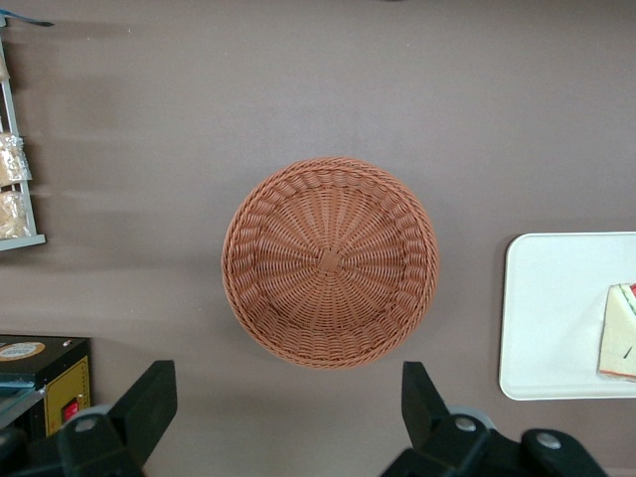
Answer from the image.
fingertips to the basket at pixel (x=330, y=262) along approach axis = 39.8 centimeters
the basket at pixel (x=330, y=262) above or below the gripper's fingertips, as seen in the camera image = above
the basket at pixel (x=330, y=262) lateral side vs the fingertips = right
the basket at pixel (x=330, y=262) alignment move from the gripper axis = right by 2.9 centimeters, down by 4.2 centimeters
